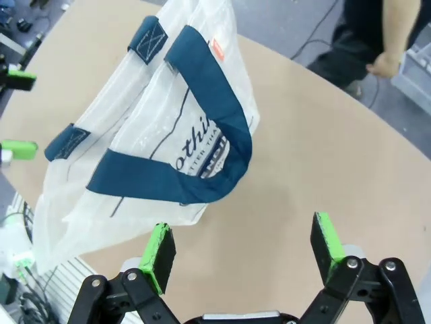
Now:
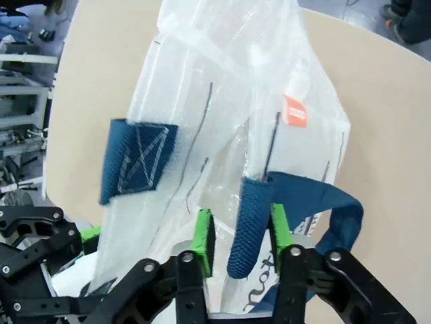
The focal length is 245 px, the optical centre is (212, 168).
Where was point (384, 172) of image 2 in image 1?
[292, 161]
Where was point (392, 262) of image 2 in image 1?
[297, 239]
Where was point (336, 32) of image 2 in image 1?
[276, 62]
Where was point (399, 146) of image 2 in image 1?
[307, 145]
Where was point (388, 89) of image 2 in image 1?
[305, 105]
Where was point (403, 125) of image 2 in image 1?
[313, 130]
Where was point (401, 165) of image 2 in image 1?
[307, 158]
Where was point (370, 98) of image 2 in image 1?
[290, 108]
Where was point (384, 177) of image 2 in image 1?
[292, 164]
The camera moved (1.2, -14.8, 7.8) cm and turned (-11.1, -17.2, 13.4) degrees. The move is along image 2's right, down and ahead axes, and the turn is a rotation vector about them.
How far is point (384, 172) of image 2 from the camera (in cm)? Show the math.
Match in image 1: (292, 161)
Lens distortion: too large to triangulate
Estimated depth ≈ 29.1 cm
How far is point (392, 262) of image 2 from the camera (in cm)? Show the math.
Match in image 1: (297, 239)
Lens distortion: too large to triangulate
Estimated depth ≈ 28.8 cm
